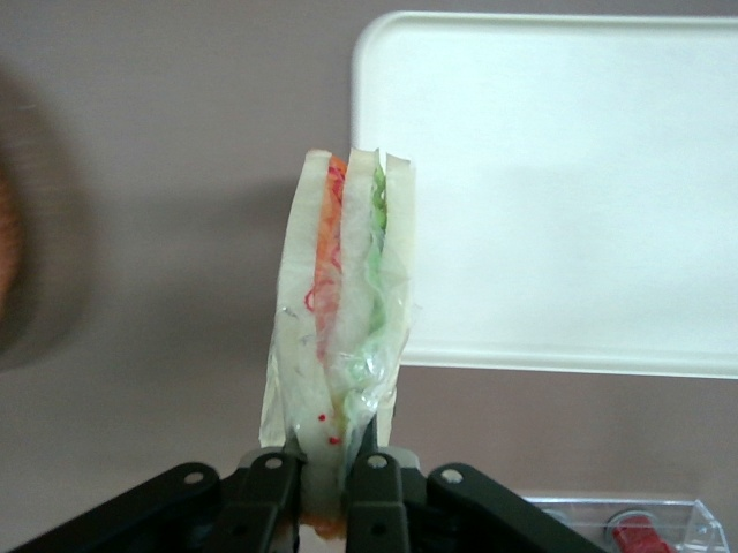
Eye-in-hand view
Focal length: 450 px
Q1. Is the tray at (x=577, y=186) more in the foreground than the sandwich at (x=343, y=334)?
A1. no

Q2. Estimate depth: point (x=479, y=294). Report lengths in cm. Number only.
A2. 37

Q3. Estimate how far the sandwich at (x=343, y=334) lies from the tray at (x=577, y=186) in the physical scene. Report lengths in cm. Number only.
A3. 28

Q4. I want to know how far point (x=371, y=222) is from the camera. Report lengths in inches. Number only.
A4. 6

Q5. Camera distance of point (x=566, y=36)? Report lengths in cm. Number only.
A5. 31

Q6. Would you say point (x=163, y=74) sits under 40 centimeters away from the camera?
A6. yes

